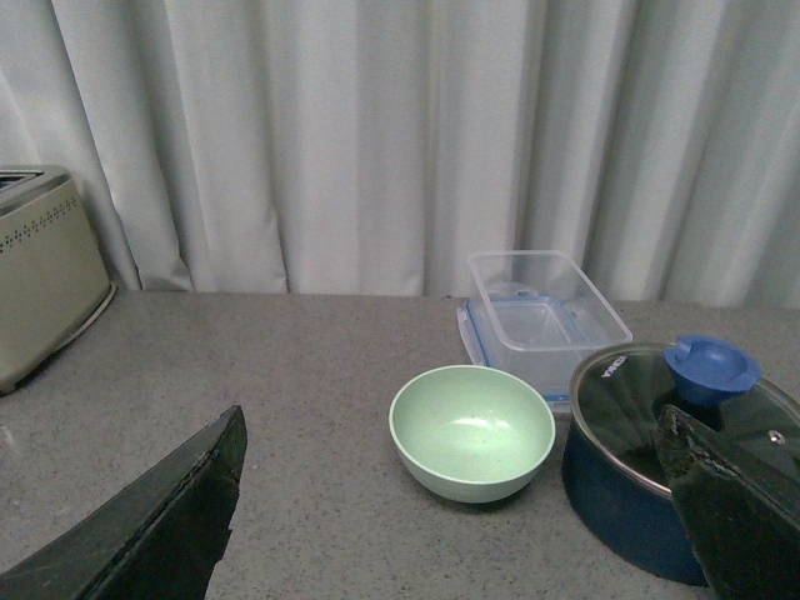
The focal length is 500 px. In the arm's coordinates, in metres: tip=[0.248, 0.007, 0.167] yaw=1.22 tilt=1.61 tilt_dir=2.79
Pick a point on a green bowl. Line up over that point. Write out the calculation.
Green bowl: at (474, 431)
Going straight down, the gripper lands: below the image
Gap right in the image ≈ 0.052 m
Gap up in the image ≈ 0.278 m
Image right, in the arm's axes = (cos(yaw), sin(yaw)) = (cos(1.22), sin(1.22)) = (0.344, 0.939)
Image up, in the arm's axes = (-sin(yaw), cos(yaw)) = (-0.939, 0.344)
Move = gap right × image right + gap up × image up = 0.052 × (0.344, 0.939) + 0.278 × (-0.939, 0.344) = (-0.243, 0.144) m
Goal = tip + move = (0.248, 0.007) + (-0.243, 0.144) = (0.005, 0.151) m
Length of the move = √((-0.243)² + 0.144²) = 0.282 m
Lined up already (within 0.02 m)? 0.282 ≥ 0.02, so no
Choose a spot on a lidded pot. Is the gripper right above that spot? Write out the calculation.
Lidded pot: at (625, 494)
Going straight down, the gripper lands: below the image
Gap right in the image ≈ 0.139 m
Gap up in the image ≈ 0.162 m
Image right, in the arm's axes = (cos(yaw), sin(yaw)) = (cos(1.22), sin(1.22)) = (0.344, 0.939)
Image up, in the arm's axes = (-sin(yaw), cos(yaw)) = (-0.939, 0.344)
Move = gap right × image right + gap up × image up = 0.139 × (0.344, 0.939) + 0.162 × (-0.939, 0.344) = (-0.104, 0.186) m
Goal = tip + move = (0.248, 0.007) + (-0.104, 0.186) = (0.144, 0.193) m
Length of the move = √((-0.104)² + 0.186²) = 0.213 m
Lined up (within 0.02 m)? 0.213 ≥ 0.02, so no
